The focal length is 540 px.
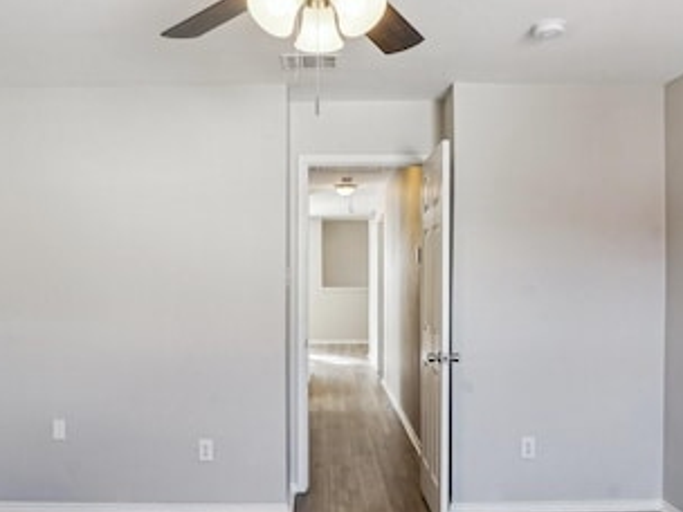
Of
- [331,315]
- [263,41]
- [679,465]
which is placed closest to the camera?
[263,41]

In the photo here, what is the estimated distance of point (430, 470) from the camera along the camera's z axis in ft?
9.96

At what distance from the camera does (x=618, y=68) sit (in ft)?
9.49

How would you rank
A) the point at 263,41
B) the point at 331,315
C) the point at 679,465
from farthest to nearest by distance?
the point at 331,315, the point at 679,465, the point at 263,41

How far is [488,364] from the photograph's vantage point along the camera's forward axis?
304 cm

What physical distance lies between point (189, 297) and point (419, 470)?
6.53 ft

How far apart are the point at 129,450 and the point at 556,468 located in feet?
7.92

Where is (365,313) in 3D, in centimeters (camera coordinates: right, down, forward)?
(38, 107, 967)

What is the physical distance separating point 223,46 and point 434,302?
170 cm

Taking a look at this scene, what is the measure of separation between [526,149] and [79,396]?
9.50ft

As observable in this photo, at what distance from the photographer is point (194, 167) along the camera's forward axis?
3.04 meters

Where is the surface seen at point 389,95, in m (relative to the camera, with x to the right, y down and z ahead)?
(0.27, -0.94, 3.24)

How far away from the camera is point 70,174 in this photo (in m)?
3.01

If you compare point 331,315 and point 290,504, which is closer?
point 290,504

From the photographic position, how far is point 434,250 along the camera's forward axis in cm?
304

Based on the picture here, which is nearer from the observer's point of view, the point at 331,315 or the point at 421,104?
the point at 421,104

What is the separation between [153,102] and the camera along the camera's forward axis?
3041 millimetres

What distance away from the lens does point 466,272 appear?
3.07m

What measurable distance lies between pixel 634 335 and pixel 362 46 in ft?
7.15

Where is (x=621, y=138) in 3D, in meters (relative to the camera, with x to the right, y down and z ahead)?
(1.56, -0.65, 3.14)

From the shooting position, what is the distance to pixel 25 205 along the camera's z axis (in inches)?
117

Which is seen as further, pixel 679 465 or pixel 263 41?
pixel 679 465

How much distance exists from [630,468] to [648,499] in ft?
0.67
